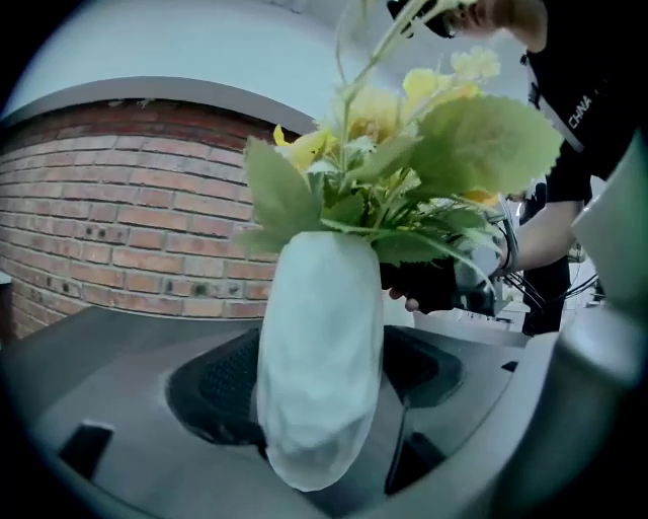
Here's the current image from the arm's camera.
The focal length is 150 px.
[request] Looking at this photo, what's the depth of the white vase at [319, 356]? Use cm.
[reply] 5.6
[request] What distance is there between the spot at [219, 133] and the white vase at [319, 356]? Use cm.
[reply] 65.5
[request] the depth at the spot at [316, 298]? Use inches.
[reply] 2.4
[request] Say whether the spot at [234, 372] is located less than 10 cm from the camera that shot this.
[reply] yes
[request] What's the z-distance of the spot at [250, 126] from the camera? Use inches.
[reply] 16.6
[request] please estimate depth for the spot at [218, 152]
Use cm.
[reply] 37.6
